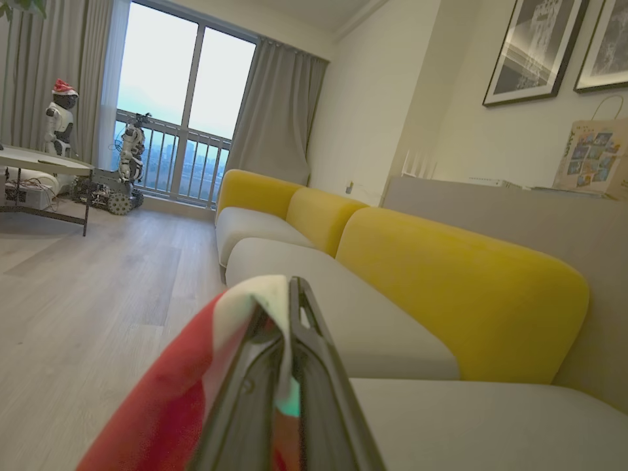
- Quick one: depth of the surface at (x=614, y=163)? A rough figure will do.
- About 1.2 metres.
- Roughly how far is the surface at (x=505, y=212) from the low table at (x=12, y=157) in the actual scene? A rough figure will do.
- About 2.4 metres.
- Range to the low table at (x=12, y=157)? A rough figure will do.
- About 1.6 metres.
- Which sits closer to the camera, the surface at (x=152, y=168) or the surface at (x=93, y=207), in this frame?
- The surface at (x=93, y=207).
